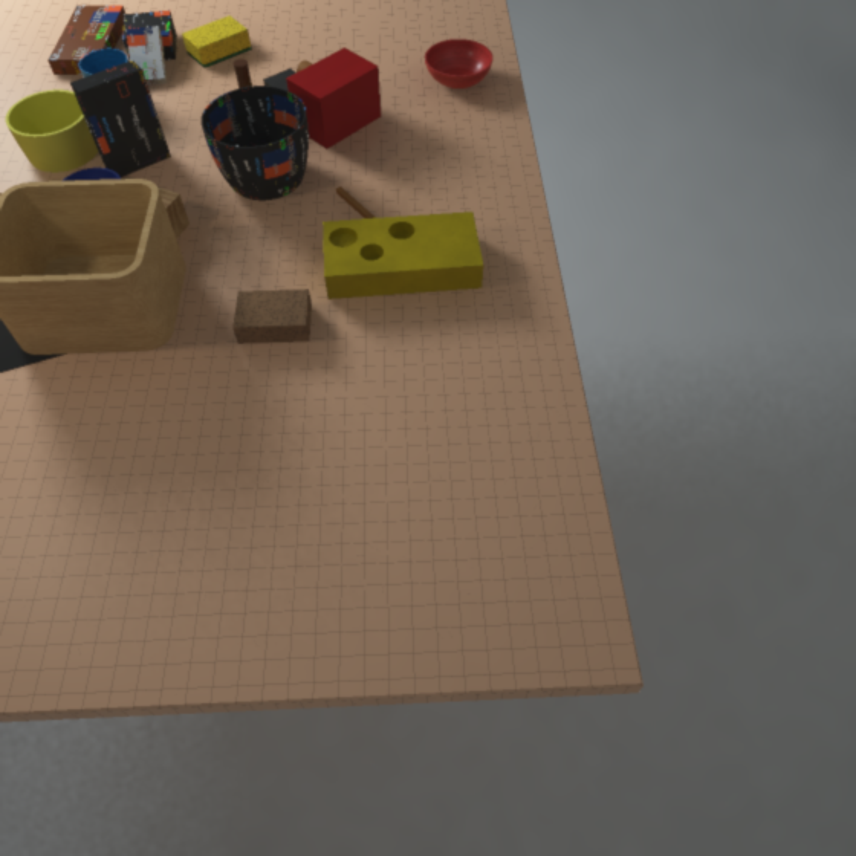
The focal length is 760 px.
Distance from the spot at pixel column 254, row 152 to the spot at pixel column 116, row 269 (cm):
24.7
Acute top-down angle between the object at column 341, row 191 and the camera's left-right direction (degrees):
51
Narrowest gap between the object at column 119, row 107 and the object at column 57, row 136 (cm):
3.4
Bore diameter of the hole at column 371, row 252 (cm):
3.2
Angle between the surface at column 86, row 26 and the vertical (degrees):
90
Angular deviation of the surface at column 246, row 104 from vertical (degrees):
3
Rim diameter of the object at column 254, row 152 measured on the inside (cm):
14.4
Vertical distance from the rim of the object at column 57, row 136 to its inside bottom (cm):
6.4
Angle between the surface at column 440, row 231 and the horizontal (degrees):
0
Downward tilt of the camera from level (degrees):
56
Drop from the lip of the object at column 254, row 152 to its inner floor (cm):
9.9
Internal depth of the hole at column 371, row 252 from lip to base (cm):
2.2
